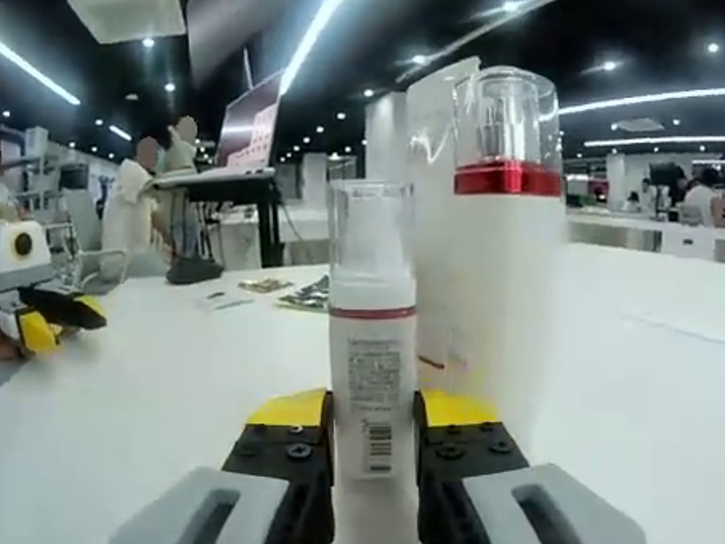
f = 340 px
(1) Is point x=233, y=238 set back farther from the camera than point x=271, y=117?
Solution: Yes.
(2) Please tell me whether point x=146, y=360 or point x=494, y=212 is farther from the camera. Use a full sentence.
Solution: Comparing point x=494, y=212 and point x=146, y=360, the more distant object is point x=146, y=360.
(3) Which is closest to the camera between point x=159, y=45 and point x=435, y=395? Use a full sentence.
Solution: Comparing how far point x=159, y=45 and point x=435, y=395 are from the camera, the nearer is point x=435, y=395.
(4) Checking: how far is point x=449, y=34 from my camera right now? Round it. Use a full sentence.
Solution: Along the camera's viewing axis, point x=449, y=34 is 298 cm out.
(5) How far does point x=494, y=212 sit from point x=449, y=34? Round it. Use a full sentence.
Solution: The segment joining point x=449, y=34 and point x=494, y=212 has a length of 397 cm.
